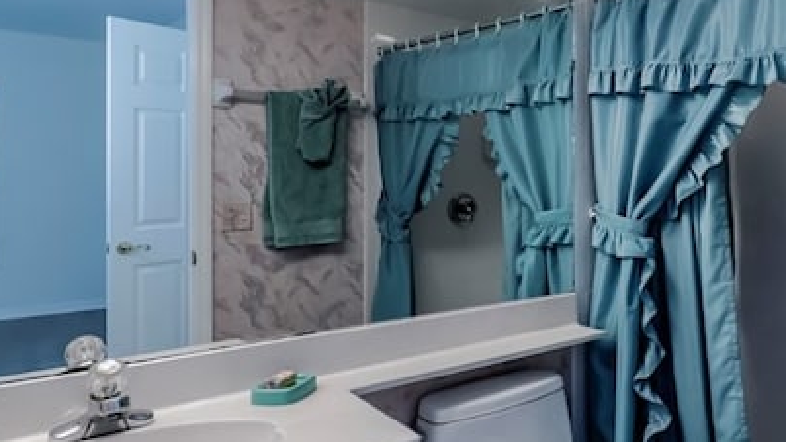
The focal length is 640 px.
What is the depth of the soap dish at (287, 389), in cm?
137.8
